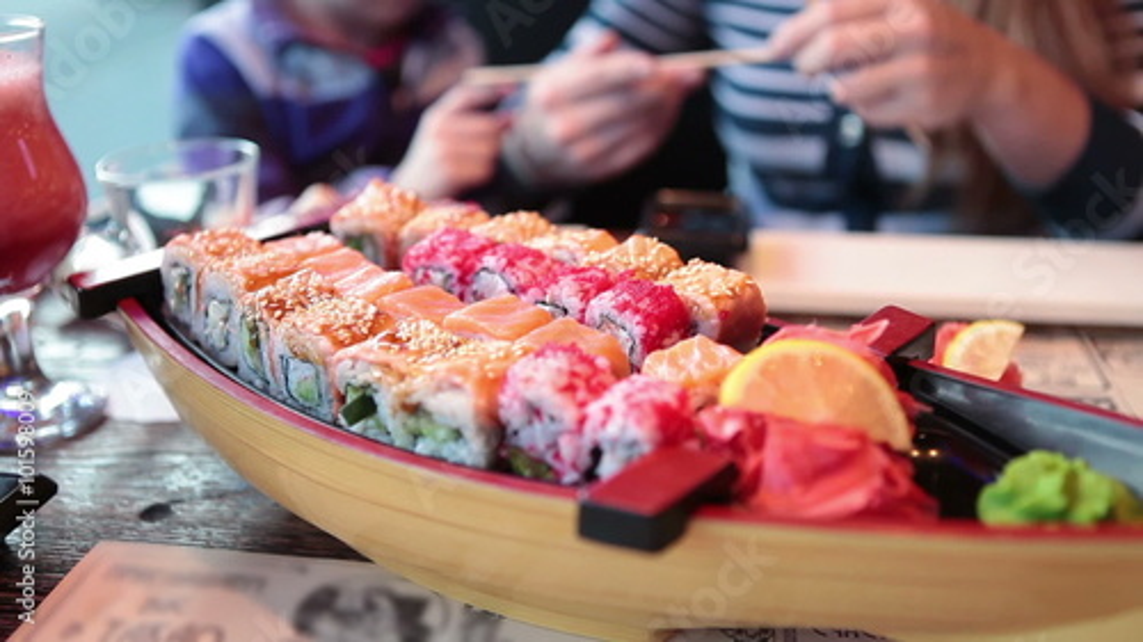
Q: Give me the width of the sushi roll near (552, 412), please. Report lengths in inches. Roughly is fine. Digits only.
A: 1
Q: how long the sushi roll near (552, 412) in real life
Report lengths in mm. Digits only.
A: 44
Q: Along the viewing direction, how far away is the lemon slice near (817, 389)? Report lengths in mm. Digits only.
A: 537
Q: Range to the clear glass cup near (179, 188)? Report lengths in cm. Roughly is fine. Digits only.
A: 81
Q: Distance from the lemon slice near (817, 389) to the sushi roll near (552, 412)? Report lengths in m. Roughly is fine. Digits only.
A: 0.09
